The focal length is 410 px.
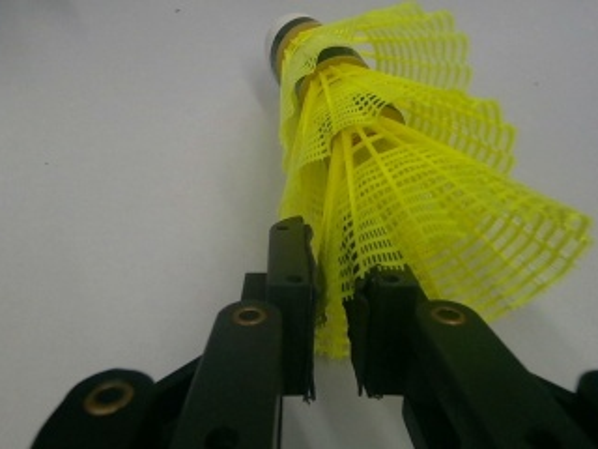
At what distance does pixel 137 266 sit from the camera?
12.5cm

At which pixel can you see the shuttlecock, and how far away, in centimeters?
(398, 178), 8.2 centimeters

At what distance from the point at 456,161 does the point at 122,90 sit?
0.141 meters

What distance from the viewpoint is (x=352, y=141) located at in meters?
0.089

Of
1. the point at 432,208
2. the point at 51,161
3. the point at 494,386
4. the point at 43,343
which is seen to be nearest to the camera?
the point at 494,386

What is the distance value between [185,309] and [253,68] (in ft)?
0.364

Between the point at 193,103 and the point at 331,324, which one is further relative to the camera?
the point at 193,103

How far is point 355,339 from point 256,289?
2.2 centimetres

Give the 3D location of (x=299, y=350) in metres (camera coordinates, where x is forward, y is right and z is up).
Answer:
(0.077, 0.000, -0.024)

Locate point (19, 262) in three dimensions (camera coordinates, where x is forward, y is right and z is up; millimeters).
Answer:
(122, -87, -12)

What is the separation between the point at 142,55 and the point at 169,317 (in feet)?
0.402

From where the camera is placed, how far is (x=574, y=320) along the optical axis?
0.413 feet

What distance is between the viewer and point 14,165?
0.141 metres

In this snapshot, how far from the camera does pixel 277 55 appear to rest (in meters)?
0.152

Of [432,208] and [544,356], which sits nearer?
[432,208]

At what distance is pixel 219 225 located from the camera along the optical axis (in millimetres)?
135

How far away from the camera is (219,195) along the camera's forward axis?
14.1 cm

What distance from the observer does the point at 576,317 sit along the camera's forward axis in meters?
0.127
